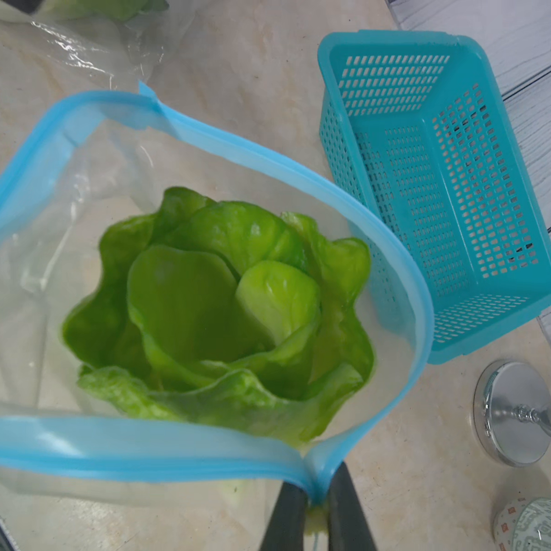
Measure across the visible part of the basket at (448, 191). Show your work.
True size ≈ 34.7 cm
Opposite edges: (380, 31), (490, 342)
Size in pixels = √((490 − 380)² + (342 − 31)²) = 330 px
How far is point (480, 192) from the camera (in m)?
0.439
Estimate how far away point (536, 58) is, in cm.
40.6
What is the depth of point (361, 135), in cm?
43.8
